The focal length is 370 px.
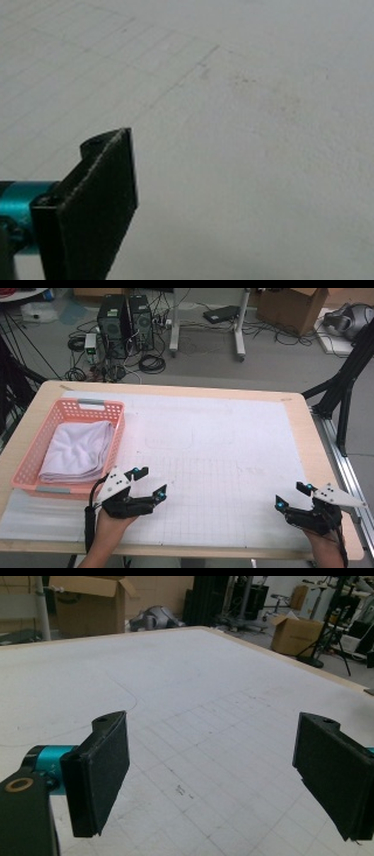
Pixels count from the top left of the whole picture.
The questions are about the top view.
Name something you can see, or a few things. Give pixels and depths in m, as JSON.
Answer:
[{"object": "mat", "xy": [277, 60], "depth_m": 0.234}]

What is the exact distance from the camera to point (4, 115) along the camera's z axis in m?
0.23

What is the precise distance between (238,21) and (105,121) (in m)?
0.13

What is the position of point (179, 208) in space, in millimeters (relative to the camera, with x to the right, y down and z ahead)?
(-3, 31, 166)

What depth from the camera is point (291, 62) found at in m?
0.23

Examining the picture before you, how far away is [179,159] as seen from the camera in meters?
0.19

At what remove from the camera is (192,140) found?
0.637 feet

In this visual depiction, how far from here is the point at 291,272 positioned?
0.459 ft

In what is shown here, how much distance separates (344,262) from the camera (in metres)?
0.14

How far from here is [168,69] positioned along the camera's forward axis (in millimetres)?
240

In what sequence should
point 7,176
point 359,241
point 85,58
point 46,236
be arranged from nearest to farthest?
point 46,236
point 359,241
point 7,176
point 85,58

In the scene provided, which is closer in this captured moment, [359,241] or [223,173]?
[359,241]

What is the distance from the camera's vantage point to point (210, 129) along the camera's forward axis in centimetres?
19.8

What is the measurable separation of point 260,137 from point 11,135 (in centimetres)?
13.5

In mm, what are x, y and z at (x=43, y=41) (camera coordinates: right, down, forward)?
(-102, -71, 279)

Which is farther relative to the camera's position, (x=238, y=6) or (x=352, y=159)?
(x=238, y=6)

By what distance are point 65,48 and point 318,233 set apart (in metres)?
0.21
